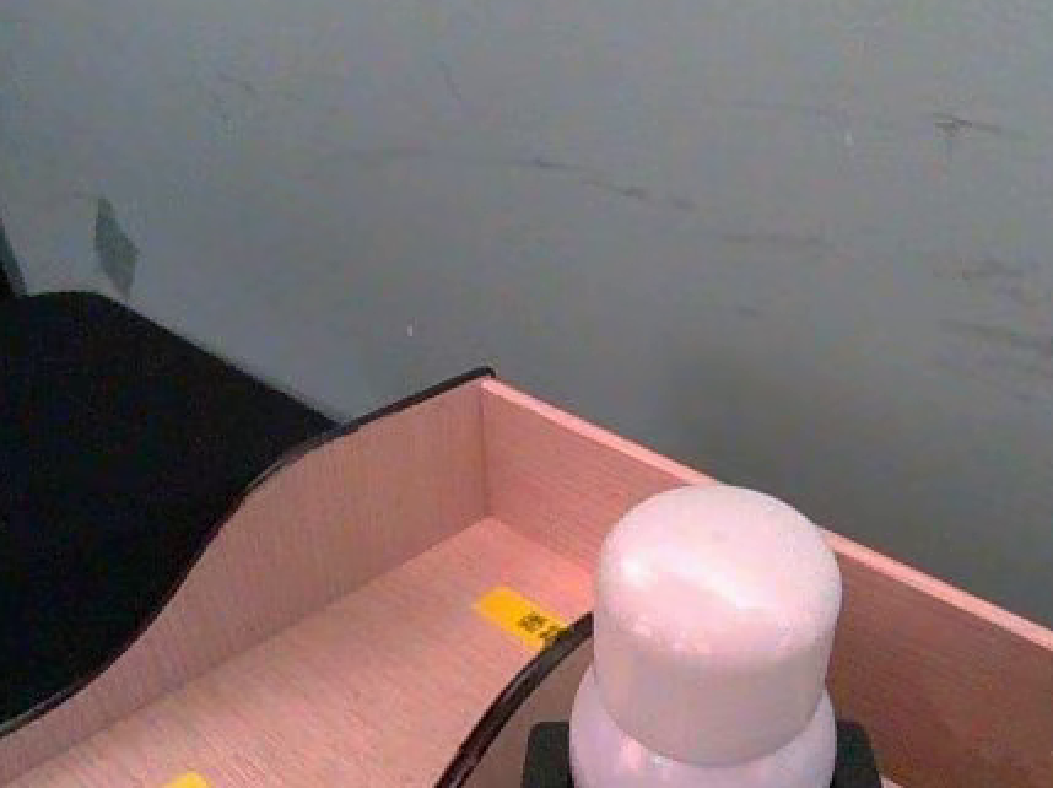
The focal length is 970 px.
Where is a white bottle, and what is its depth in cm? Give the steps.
Location: (703, 737)
Edge pixels: (573, 720), (833, 732)
Apparent span = √((833 - 573)² + (732 - 720)²) = 260 px
Real span ≈ 3.9 cm
Depth = focal length × real span / apparent span = 970 × 3.9 / 260 = 14.6 cm
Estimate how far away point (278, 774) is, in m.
0.246
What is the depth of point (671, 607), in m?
0.127
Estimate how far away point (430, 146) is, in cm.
43.0
